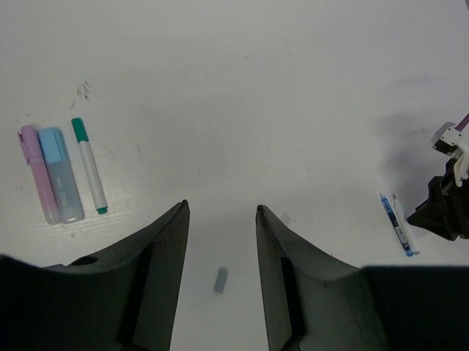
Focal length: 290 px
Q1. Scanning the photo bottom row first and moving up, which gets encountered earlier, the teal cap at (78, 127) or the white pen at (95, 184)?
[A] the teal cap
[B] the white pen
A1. B

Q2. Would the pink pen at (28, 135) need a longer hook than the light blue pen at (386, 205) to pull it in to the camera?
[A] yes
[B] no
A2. B

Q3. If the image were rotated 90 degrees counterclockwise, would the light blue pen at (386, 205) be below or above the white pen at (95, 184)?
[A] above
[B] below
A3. A

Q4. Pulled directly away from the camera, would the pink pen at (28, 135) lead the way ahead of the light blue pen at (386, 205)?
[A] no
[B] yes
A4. A

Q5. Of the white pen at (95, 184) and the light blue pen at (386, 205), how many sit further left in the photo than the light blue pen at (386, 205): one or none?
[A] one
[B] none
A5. A

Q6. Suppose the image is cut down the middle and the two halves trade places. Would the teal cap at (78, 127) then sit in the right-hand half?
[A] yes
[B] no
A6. A

